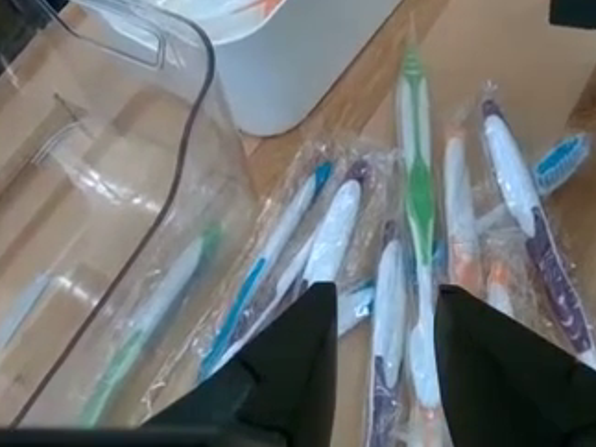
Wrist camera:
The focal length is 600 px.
Q1. I want to know how far pixel 460,333 is from the camera.
A1. It's about 8.7 cm away.

Q2. Give me the range from the camera to the thin green toothbrush at 412,148.
A2. Close to 27.7 cm.

Q3. With pixel 275,37 as zero, what's the depth of pixel 242,176?
A3. My estimate is 4.6 cm.

Q4. How far is pixel 587,388 from me, looking through this camera?
A4. I'd say 6.6 cm.

Q5. Work out how far pixel 216,198 is from the camera's viewpoint.
A5. 29.3 cm or so.

